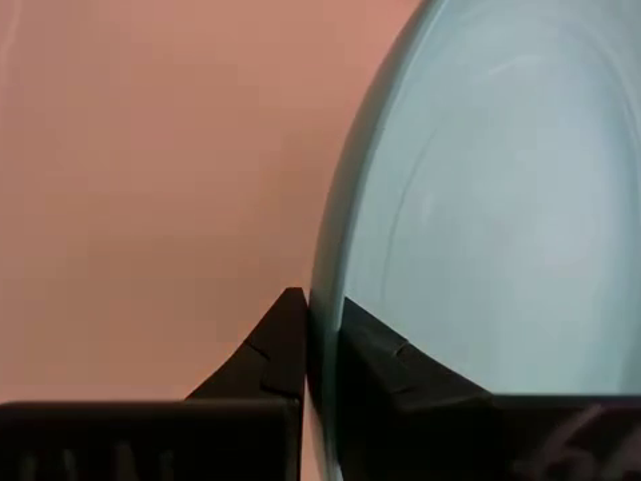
Less than 4 inches between the lens and the tray near [120, 201]? Return JSON. -> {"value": false}
When you look at this photo, can you tell me which of the two, pixel [191, 142] or pixel [366, 349], is positioned farther away from the camera that took it? Return JSON. -> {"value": "pixel [191, 142]"}
What's the depth of pixel [508, 352] in this frame in inches? Return JSON. -> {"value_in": 5.8}
how far away is pixel [225, 270] from the camera in this shot
Use inches. Return JSON. -> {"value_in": 8.9}
how far apart pixel [366, 349] and the tray near [120, 201]
Use inches. Return JSON. -> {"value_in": 6.7}
Tell me how far into the scene pixel [128, 193] sits, measured from the camera. Use inches. Return JSON. -> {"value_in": 8.0}
